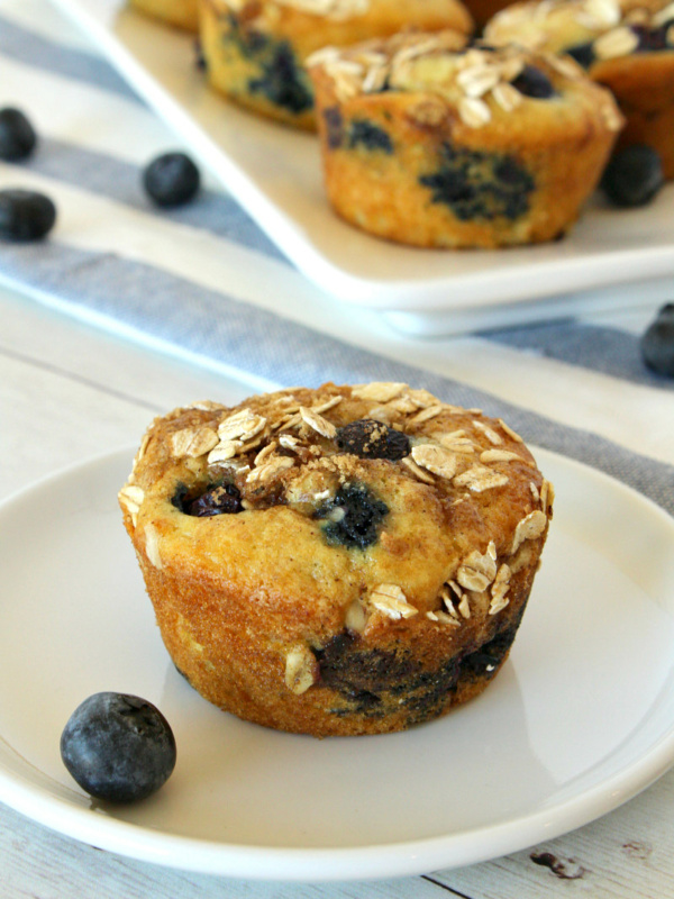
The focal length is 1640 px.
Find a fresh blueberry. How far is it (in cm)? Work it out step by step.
Location: (118, 747)
Edges: (69, 720), (170, 774)
Span in the image = sqrt((170 - 69)^2 + (774 - 720)^2) = 115 px
Physical span ≈ 1.7 cm
Depth = focal length * physical span / span in the image = 1640 * 1.7 / 115 = 24.2 cm
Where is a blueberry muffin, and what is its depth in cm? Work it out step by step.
Location: (338, 551)
Edges: (133, 541), (537, 564)
Span in the image = sqrt((537 - 133)^2 + (564 - 541)^2) = 405 px
Physical span ≈ 6.3 cm
Depth = focal length * physical span / span in the image = 1640 * 6.3 / 405 = 25.5 cm
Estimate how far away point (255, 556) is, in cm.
25.0
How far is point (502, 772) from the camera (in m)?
0.246
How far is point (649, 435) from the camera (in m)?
0.344
